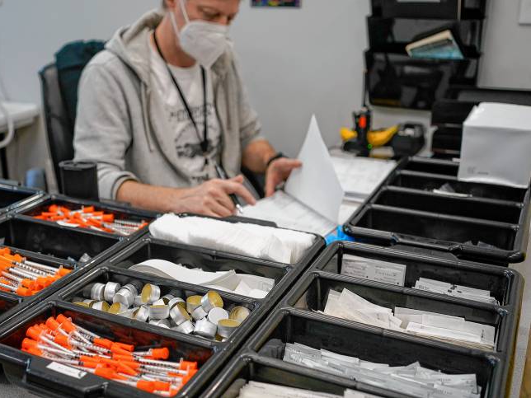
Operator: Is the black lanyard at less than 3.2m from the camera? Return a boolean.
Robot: true
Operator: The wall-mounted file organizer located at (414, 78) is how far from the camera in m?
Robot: 2.4m
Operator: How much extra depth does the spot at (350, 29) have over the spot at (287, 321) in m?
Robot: 1.2m
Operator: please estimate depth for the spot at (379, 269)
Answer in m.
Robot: 1.5m
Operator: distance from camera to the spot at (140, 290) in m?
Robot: 1.4m
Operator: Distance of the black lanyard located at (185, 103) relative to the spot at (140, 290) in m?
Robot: 0.9m
